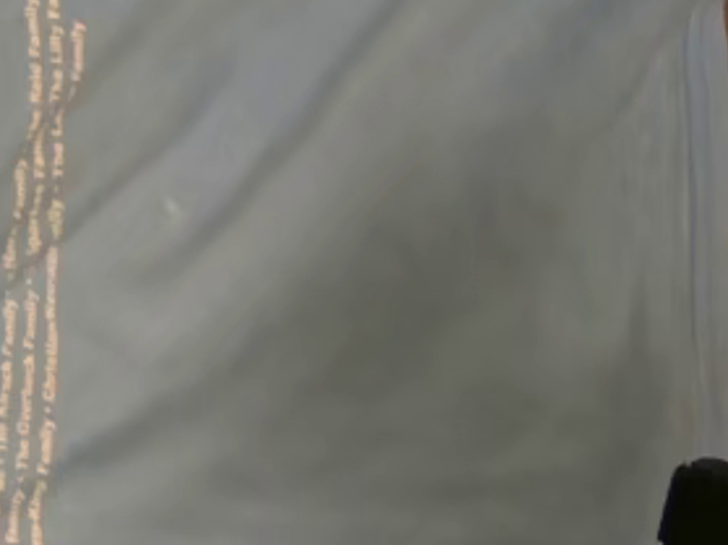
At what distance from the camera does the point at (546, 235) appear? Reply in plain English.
29.5 centimeters from the camera.

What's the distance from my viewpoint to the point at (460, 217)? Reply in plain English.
About 29.5 centimeters from the camera.

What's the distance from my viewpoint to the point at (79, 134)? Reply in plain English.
Its depth is about 29.4 centimeters.

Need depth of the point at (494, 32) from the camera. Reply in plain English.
The depth is 28.6 centimeters.

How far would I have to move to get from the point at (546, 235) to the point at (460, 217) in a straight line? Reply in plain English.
The distance is about 2.9 centimeters.

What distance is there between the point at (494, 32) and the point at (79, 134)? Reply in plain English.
Approximately 15.0 centimeters.

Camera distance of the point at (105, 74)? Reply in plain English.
Somewhere near 29.1 centimeters.

